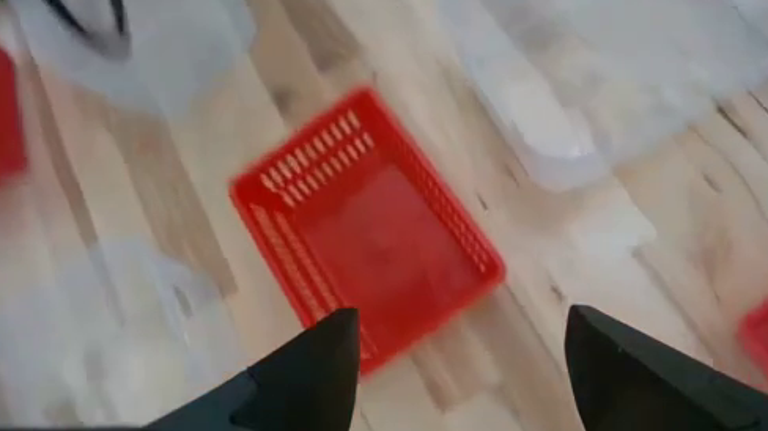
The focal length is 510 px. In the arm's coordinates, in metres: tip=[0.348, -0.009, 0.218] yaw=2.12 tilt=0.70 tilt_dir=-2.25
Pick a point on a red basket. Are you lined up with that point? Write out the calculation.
Red basket: pixel (373, 246)
Where the gripper would land if it went straight down: (531, 373)
Error right in the picture ~ -0.102 m
Error up in the picture ~ 0.086 m
Picture right, in the arm's axes = (cos(yaw), sin(yaw)) = (cos(2.12), sin(2.12)) = (-0.522, 0.853)
Picture up, in the arm's axes = (-sin(yaw), cos(yaw)) = (-0.853, -0.522)
Move = error right * picture right + error up * picture up = -0.102 * (-0.522, 0.853) + 0.086 * (-0.853, -0.522) = (-0.020, -0.132) m
Goal = tip + move = (0.348, -0.009) + (-0.020, -0.132) = (0.328, -0.141) m
Distance to move = sqrt((-0.020)**2 + (-0.132)**2) = 0.134 m
Lined up (within 0.02 m)? 0.134 >= 0.02, so no
